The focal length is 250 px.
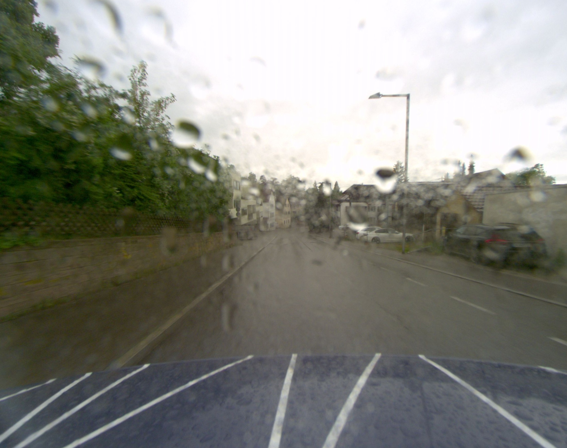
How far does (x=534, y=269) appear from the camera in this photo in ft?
26.7

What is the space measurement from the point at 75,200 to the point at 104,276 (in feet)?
7.06

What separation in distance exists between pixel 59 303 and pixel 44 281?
1.67 ft

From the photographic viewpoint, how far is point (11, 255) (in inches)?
160

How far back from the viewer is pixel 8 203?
4.81m

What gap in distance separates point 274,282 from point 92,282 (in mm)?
4396

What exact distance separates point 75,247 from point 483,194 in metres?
18.0

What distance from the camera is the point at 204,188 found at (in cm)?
1433

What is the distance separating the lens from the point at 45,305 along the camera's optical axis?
4502mm

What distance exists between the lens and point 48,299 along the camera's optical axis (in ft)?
15.0

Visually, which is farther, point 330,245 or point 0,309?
point 330,245

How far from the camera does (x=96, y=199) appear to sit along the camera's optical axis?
6.74 metres

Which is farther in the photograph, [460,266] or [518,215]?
[518,215]

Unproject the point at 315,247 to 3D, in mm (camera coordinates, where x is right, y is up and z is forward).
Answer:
(2682, -1947, 20273)

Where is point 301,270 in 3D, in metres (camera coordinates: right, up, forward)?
(0.73, -1.79, 9.41)

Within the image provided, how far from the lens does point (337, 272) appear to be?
8884 mm

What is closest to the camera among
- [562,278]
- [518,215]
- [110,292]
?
[110,292]

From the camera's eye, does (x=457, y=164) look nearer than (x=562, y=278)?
No

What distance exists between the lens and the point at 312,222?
6267 cm

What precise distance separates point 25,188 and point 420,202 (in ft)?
77.2

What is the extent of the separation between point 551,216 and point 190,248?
13.5m

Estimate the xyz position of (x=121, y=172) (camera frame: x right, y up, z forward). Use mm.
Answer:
(-4817, 1531, 7684)

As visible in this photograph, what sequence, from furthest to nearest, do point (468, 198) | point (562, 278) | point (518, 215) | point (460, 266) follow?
point (468, 198) → point (518, 215) → point (460, 266) → point (562, 278)
